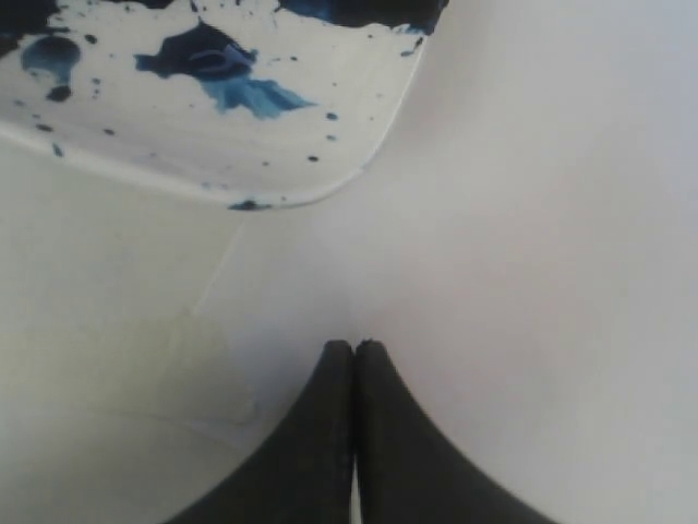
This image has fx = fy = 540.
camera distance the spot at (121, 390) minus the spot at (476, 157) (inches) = -2.7
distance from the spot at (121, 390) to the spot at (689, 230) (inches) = 8.9
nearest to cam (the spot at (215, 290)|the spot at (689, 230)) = spot at (215, 290)
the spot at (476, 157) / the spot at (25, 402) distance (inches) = 5.4
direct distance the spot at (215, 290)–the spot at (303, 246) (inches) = 1.0
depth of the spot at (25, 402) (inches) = 3.8
